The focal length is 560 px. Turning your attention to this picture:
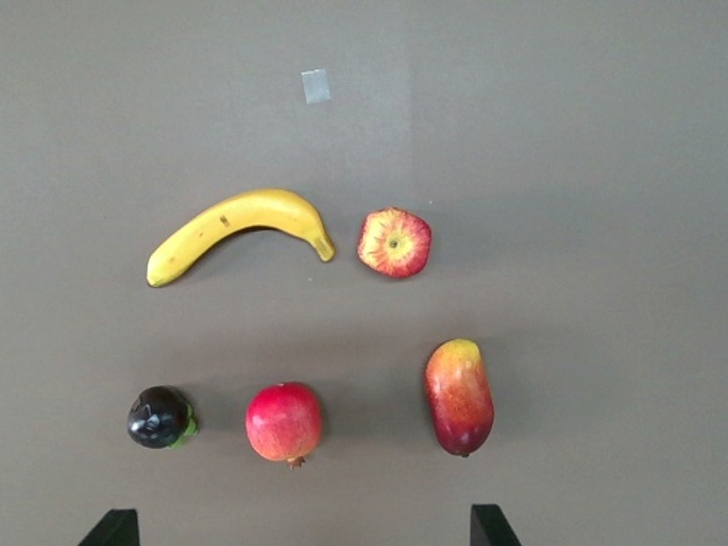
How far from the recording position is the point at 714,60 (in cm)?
56.5

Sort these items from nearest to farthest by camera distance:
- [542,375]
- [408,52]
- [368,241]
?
[368,241] → [408,52] → [542,375]

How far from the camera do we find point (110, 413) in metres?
0.597

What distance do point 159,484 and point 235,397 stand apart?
0.137 metres

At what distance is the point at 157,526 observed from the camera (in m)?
0.617

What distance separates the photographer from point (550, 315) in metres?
0.595

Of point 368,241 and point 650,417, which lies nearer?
point 368,241

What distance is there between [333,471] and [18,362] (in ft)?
1.194

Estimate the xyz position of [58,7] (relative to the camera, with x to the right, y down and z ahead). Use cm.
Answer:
(-29.4, -25.5, 54.0)

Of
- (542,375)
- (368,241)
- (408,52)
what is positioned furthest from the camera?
(542,375)

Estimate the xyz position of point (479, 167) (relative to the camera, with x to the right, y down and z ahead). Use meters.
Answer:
(0.115, -0.105, 0.573)

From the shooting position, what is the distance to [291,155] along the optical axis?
1.856 feet

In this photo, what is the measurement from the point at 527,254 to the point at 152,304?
394 mm

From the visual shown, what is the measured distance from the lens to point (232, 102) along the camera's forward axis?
0.557m

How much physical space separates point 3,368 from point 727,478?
0.810 meters

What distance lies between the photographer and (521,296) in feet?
1.940

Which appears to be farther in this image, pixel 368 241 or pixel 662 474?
pixel 662 474

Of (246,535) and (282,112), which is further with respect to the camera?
(246,535)

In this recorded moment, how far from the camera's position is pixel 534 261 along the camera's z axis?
587 mm

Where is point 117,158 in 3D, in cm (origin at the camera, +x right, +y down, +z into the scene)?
(-24.8, -11.5, 56.1)

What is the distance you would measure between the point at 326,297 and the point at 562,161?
0.274 m

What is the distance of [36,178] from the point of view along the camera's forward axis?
22.09 inches

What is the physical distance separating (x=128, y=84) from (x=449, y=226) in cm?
34.8
